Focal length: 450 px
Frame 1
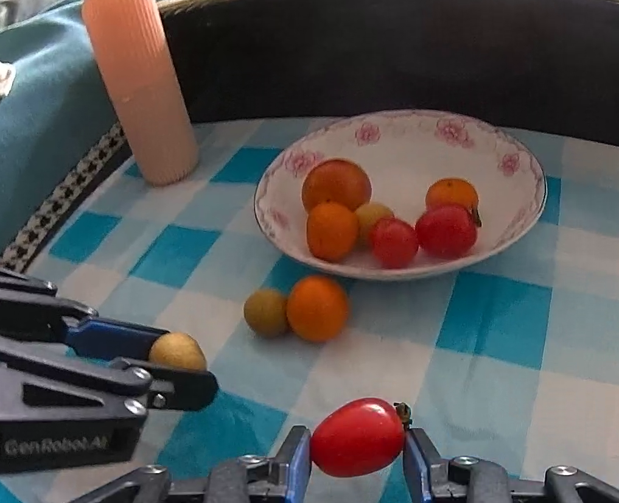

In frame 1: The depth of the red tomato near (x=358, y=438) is 12.6cm.
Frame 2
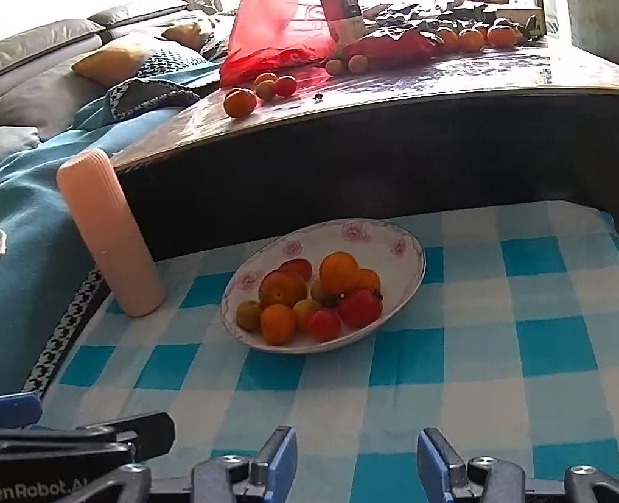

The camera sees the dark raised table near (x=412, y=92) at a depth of 41.1cm.
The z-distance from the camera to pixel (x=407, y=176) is 45.9cm.
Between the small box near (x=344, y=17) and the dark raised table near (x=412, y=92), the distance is 40.6cm.
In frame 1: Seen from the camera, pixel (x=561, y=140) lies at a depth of 32.4cm.
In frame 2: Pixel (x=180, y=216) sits 54.6cm from the camera.
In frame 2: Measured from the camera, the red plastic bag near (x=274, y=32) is 82.1cm away.
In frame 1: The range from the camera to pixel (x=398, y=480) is 17.4cm.
